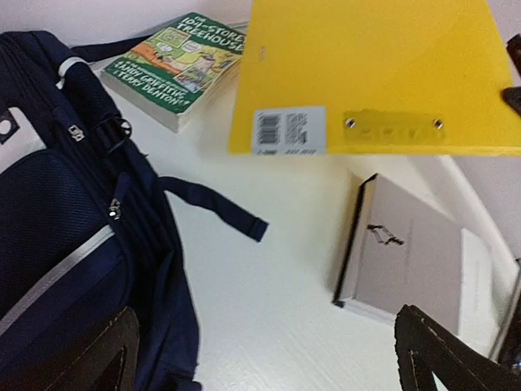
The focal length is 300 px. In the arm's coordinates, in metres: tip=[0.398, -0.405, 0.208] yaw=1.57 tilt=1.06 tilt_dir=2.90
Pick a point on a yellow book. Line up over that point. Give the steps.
Yellow book: at (368, 68)
Going straight down, the gripper lands at: (194, 332)
Gap right in the image ≈ 0.125 m
Gap up in the image ≈ 0.236 m
Image right, in the arm's axes = (cos(yaw), sin(yaw)) = (cos(1.57), sin(1.57)) = (0.001, 1.000)
Image up, in the arm's axes = (-sin(yaw), cos(yaw)) = (-1.000, 0.001)
Move = gap right × image right + gap up × image up = 0.125 × (0.001, 1.000) + 0.236 × (-1.000, 0.001) = (-0.236, 0.125) m
Goal = tip + move = (0.398, -0.405) + (-0.236, 0.125) = (0.162, -0.280) m
Distance to move = √((-0.236)² + 0.125²) = 0.267 m
Already lined up (within 0.02 m)? 0.267 ≥ 0.02, so no
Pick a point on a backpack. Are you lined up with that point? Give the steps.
Backpack: at (88, 247)
Going straight down, the gripper lands at: (194, 332)
Gap right in the image ≈ -0.093 m
Gap up in the image ≈ 0.050 m
Image right, in the arm's axes = (cos(yaw), sin(yaw)) = (cos(1.57), sin(1.57)) = (0.001, 1.000)
Image up, in the arm's axes = (-sin(yaw), cos(yaw)) = (-1.000, 0.001)
Move = gap right × image right + gap up × image up = -0.093 × (0.001, 1.000) + 0.050 × (-1.000, 0.001) = (-0.050, -0.093) m
Goal = tip + move = (0.398, -0.405) + (-0.050, -0.093) = (0.348, -0.498) m
Distance to move = √((-0.050)² + (-0.093)²) = 0.106 m
Lined up (within 0.02 m)? 0.106 ≥ 0.02, so no
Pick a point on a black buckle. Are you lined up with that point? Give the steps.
Black buckle: at (113, 131)
Going straight down, the gripper lands at: (194, 332)
Gap right in the image ≈ -0.098 m
Gap up in the image ≈ 0.158 m
Image right, in the arm's axes = (cos(yaw), sin(yaw)) = (cos(1.57), sin(1.57)) = (0.001, 1.000)
Image up, in the arm's axes = (-sin(yaw), cos(yaw)) = (-1.000, 0.001)
Move = gap right × image right + gap up × image up = -0.098 × (0.001, 1.000) + 0.158 × (-1.000, 0.001) = (-0.158, -0.098) m
Goal = tip + move = (0.398, -0.405) + (-0.158, -0.098) = (0.240, -0.503) m
Distance to move = √((-0.158)² + (-0.098)²) = 0.186 m
Lined up (within 0.02 m)? 0.186 ≥ 0.02, so no
